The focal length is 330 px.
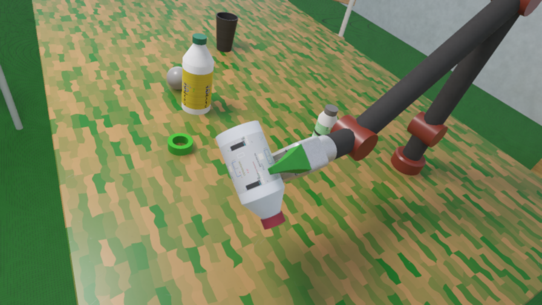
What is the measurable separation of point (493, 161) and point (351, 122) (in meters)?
0.566

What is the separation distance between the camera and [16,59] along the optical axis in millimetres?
2006

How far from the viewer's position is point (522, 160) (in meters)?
2.229

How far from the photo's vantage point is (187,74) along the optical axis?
72.6 centimetres

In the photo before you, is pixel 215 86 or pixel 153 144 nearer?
pixel 153 144

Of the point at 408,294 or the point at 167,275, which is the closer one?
the point at 167,275

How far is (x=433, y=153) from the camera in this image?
85.4 centimetres

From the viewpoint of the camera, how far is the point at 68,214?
0.526m

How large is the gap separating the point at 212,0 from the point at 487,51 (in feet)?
3.752

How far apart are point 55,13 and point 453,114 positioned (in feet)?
8.399

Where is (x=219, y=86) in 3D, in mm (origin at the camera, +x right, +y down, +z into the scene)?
(-140, -180, 905)

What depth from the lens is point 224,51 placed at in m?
1.065

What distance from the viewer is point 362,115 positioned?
1.822 ft

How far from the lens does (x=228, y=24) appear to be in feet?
3.289

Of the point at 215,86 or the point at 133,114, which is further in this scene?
the point at 215,86

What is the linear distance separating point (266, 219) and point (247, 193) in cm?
4.1

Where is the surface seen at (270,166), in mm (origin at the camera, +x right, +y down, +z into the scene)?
(-1, 17, 413)
